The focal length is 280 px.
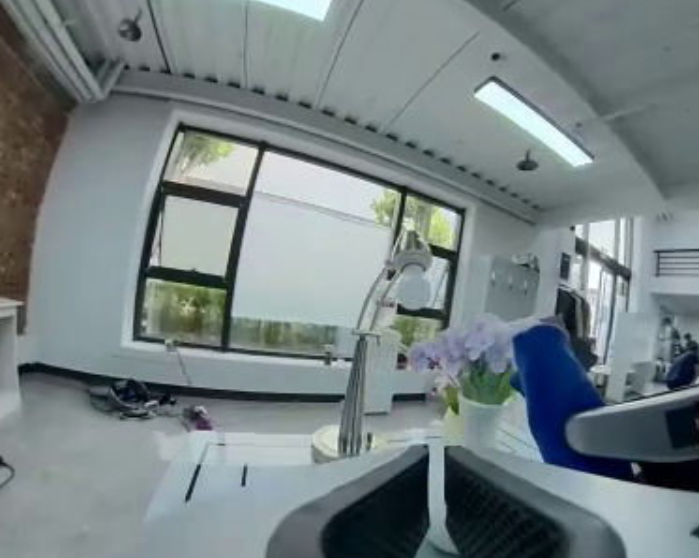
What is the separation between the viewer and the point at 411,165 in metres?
3.151

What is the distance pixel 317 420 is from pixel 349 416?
7.426 ft

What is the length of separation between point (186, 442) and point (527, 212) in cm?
442.7

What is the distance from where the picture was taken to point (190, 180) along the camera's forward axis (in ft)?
9.747

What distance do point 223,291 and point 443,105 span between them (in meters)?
2.776

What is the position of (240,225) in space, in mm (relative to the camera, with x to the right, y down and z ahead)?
(-1143, -559, 3048)

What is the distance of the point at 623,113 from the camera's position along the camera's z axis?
49.97 inches

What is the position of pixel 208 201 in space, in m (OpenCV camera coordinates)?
(-1.494, -0.817, 3.008)

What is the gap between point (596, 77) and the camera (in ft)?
4.239

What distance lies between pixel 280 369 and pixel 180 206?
196.7 cm

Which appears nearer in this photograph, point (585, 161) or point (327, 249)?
point (585, 161)

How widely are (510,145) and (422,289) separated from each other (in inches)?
116.33

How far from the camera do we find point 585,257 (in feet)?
15.062

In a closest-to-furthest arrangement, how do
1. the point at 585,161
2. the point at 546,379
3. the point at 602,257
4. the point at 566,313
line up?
1. the point at 546,379
2. the point at 585,161
3. the point at 566,313
4. the point at 602,257

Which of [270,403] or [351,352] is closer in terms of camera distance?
[270,403]

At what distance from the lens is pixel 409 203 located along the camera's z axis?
3575mm

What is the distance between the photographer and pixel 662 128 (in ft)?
4.240

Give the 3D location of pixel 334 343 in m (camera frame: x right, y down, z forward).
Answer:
(-0.189, 0.742, 3.290)

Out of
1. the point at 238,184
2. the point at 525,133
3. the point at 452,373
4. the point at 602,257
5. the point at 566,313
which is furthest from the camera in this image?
the point at 602,257

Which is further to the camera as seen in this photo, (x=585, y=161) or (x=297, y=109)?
(x=297, y=109)

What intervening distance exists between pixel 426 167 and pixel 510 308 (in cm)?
199.5

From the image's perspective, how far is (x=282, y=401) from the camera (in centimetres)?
285.0

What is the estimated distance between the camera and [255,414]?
248.9cm
